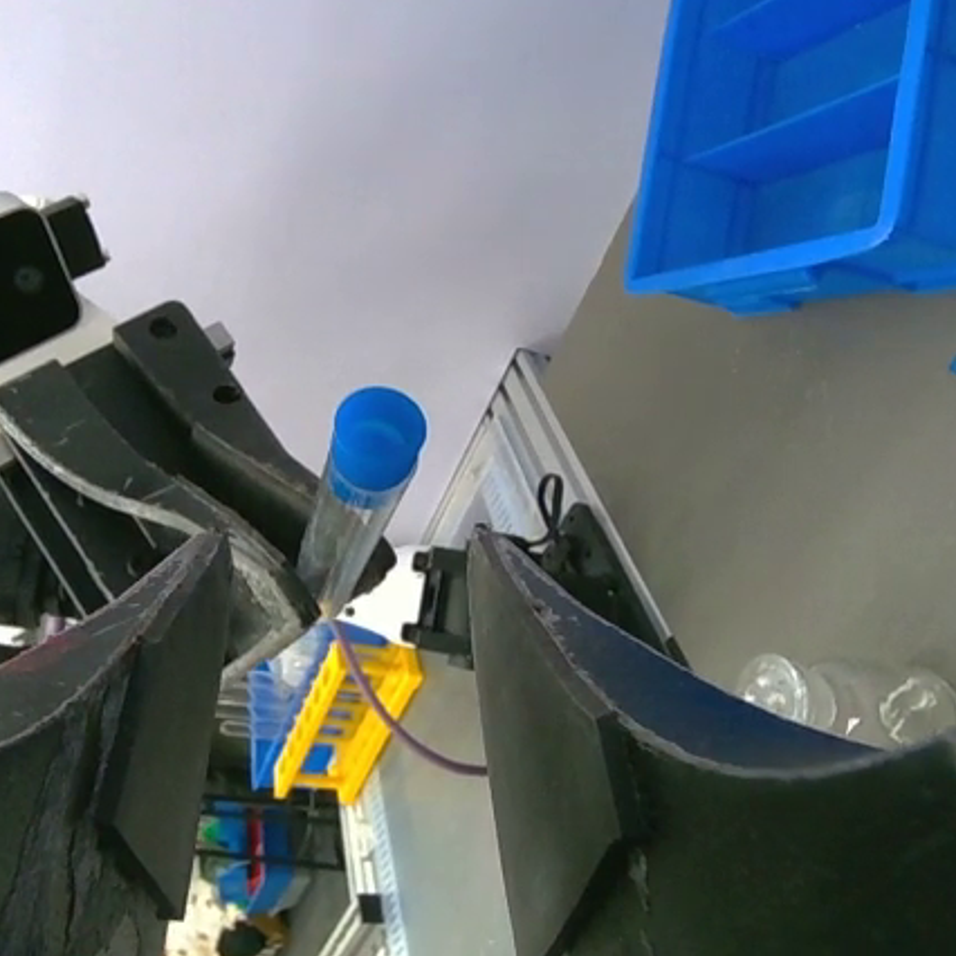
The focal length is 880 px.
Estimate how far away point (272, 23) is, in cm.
63.9
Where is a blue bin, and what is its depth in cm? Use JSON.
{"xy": [862, 43], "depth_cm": 50.2}
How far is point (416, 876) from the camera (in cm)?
83.5
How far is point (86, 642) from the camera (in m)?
0.09
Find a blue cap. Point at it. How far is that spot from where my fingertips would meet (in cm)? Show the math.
Where the fingertips would meet: at (350, 546), depth ≈ 14.9 cm
Blue cap: at (380, 425), depth ≈ 11.7 cm
Forward = object depth - fingertip depth = 11.7 - 14.9 = -3.2 cm
Right of the fingertips ≈ 0.5 cm
Down from the fingertips ≈ -2.0 cm
Total distance = √(forward² + right² + down²) = √((-3.2)² + 0.5² + (-2.0)²) = 3.8 cm
